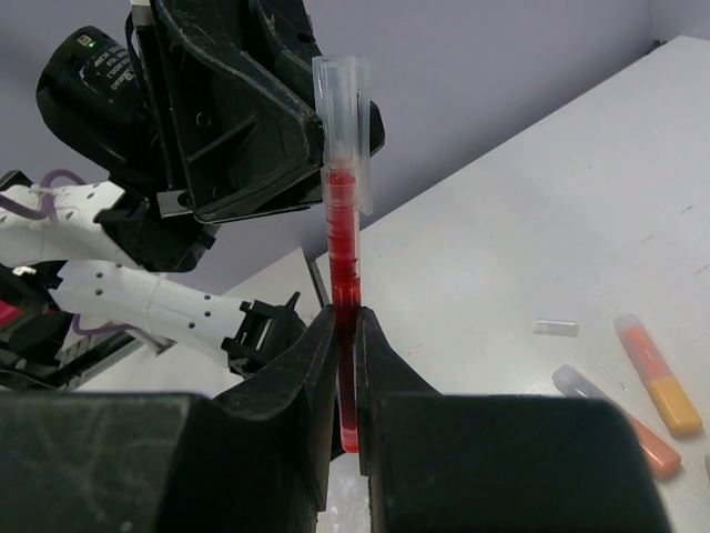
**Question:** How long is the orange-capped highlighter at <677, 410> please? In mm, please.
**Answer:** About 117 millimeters.

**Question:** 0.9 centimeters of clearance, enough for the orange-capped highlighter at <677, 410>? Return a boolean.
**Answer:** False

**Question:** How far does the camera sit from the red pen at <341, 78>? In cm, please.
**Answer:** About 11.6 centimeters.

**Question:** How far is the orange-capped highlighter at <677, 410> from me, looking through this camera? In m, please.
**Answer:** About 0.352 meters.

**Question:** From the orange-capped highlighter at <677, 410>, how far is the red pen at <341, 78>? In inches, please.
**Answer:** About 15.4 inches.

